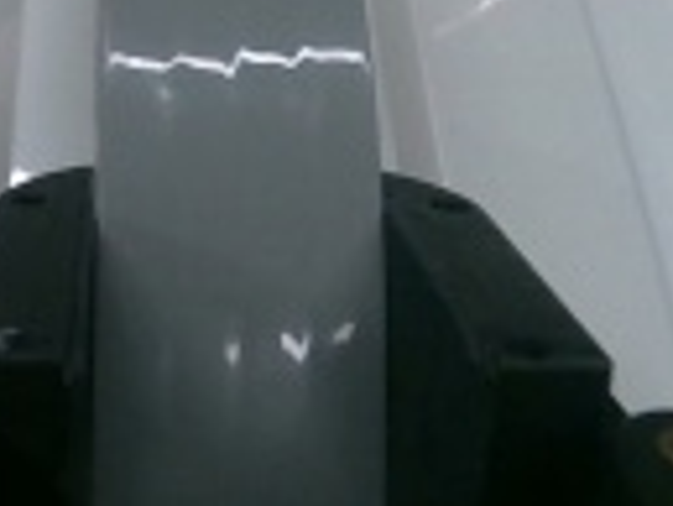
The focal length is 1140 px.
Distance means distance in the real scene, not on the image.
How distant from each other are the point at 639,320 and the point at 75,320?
0.246 ft

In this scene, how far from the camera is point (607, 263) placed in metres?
0.135

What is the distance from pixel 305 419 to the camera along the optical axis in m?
0.084

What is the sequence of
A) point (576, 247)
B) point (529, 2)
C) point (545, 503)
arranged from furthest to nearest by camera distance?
point (529, 2), point (576, 247), point (545, 503)

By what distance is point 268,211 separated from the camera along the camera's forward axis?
87 mm

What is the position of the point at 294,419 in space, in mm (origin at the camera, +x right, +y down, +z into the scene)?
(-3, 12, 84)

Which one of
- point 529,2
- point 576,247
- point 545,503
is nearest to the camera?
point 545,503

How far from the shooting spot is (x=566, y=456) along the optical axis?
7.3cm

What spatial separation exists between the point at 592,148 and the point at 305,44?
0.065 m

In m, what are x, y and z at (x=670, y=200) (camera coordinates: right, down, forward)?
(0.038, -0.006, 0.141)

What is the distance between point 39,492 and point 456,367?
27 millimetres

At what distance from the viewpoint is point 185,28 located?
0.298ft

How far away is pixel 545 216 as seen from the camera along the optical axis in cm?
13.9

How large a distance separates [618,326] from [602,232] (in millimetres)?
13

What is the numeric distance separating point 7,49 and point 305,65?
59mm

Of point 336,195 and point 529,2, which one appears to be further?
point 529,2

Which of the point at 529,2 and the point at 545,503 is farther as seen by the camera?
the point at 529,2

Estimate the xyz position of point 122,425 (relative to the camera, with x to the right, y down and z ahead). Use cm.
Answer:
(-1.5, 1.2, 8.1)

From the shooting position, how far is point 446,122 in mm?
148

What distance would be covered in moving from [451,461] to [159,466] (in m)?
0.020

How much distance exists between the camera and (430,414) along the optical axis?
0.257 feet

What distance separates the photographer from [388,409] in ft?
0.280

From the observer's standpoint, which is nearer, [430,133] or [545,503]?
[545,503]
